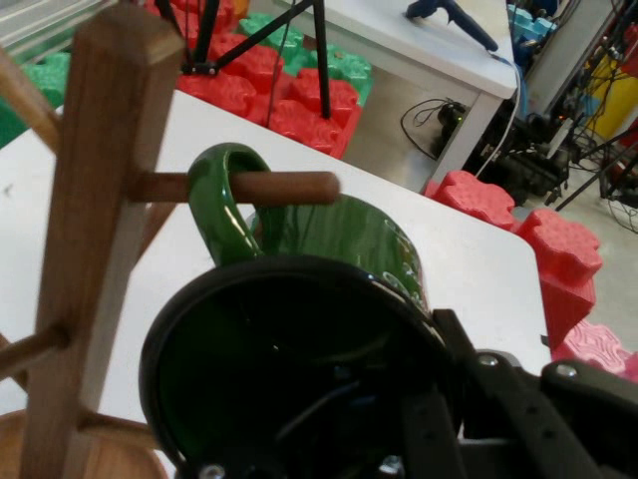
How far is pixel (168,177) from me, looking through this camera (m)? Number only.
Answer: 0.186
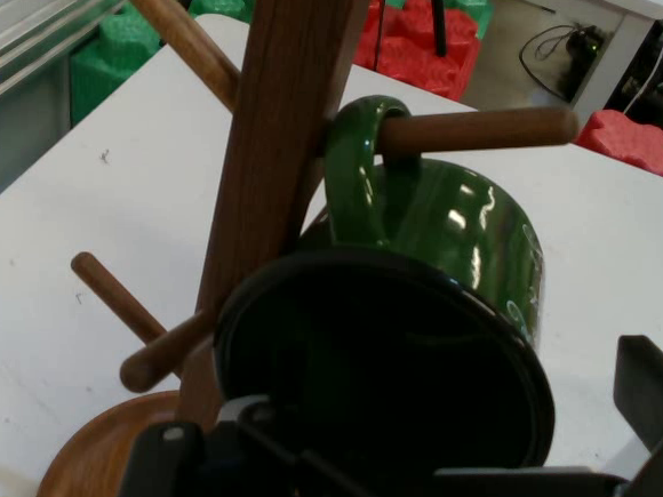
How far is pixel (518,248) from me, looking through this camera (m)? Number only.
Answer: 0.198
